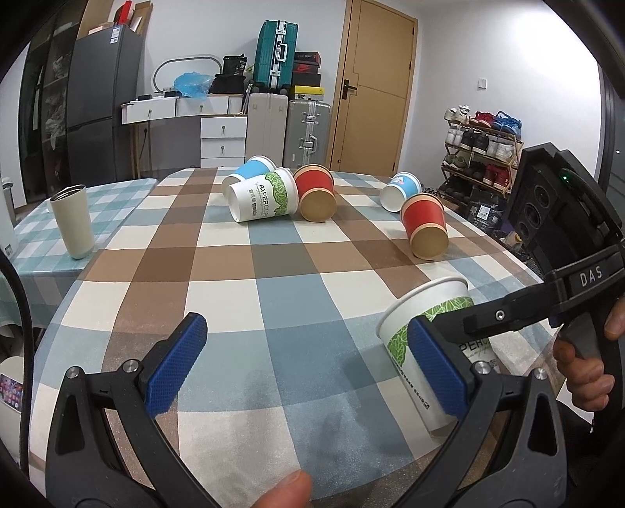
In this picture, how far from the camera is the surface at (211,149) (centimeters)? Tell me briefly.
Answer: Around 169 cm.
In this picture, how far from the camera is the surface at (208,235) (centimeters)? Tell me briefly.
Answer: Around 31 cm.
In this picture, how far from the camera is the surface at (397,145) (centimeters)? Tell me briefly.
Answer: Around 273 cm.
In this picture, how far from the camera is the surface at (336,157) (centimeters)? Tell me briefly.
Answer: Around 257 cm.
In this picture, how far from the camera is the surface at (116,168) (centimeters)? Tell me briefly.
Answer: Around 150 cm.
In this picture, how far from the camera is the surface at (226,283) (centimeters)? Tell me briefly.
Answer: Around 23 cm.
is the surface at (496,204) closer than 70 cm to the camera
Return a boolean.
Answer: False
